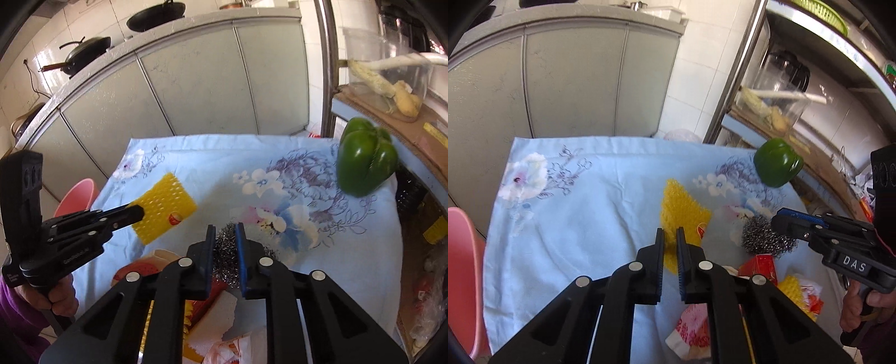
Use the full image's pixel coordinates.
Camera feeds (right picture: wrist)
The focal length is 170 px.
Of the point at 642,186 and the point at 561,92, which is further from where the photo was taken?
the point at 561,92

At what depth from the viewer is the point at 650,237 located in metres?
0.179

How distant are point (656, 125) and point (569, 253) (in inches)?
41.62

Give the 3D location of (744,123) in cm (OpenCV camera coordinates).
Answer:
(19.8, -17.8, 41.0)

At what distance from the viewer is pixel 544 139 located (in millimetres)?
213

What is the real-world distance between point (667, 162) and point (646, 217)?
97 mm

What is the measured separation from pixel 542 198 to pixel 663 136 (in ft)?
3.419

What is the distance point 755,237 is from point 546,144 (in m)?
0.313

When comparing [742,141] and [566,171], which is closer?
[566,171]

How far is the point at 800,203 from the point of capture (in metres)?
0.281

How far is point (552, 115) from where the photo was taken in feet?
1.499

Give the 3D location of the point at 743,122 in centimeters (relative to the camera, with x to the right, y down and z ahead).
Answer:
(19.5, -18.3, 41.1)

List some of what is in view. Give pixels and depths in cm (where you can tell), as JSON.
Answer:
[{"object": "pink wrapper", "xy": [692, 327], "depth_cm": 9.9}, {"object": "yellow foam net", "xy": [680, 207]}, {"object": "pink bin", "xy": [462, 266]}, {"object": "red packet", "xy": [759, 264], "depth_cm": 14.1}, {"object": "flowered blue cloth", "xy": [582, 224], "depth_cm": 16.7}]

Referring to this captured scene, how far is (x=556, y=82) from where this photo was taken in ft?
1.271

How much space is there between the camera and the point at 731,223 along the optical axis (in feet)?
0.721

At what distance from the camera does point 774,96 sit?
41.5cm

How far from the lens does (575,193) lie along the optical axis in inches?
7.42

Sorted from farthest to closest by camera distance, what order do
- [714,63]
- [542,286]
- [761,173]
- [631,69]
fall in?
[714,63] → [631,69] → [761,173] → [542,286]
